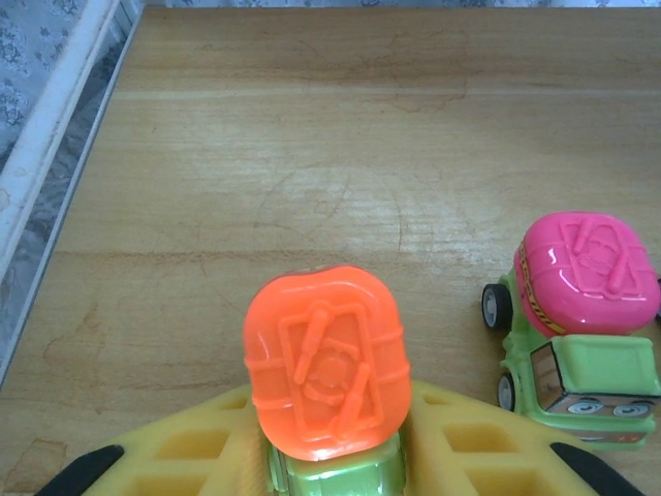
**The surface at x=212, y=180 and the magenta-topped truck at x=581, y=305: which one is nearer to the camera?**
That would be the magenta-topped truck at x=581, y=305.

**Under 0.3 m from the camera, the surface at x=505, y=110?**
yes

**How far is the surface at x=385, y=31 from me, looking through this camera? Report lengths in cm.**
Around 17.3 cm.

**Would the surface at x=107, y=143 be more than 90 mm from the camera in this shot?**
yes

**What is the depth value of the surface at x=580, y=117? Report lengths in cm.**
Around 14.9 cm.

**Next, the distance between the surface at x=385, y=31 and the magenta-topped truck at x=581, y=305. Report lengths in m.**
0.141 m or so.

